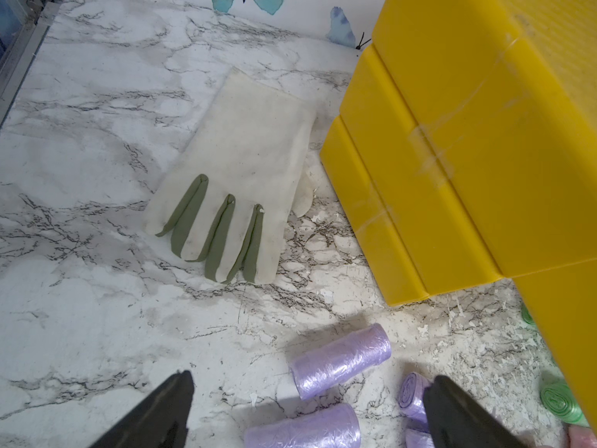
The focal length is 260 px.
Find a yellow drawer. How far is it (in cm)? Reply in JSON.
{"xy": [451, 257], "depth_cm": 20.0}
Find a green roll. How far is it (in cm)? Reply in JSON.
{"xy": [557, 398], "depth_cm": 29.3}
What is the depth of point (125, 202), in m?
0.277
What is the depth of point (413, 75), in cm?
18.7
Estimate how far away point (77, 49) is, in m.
0.322
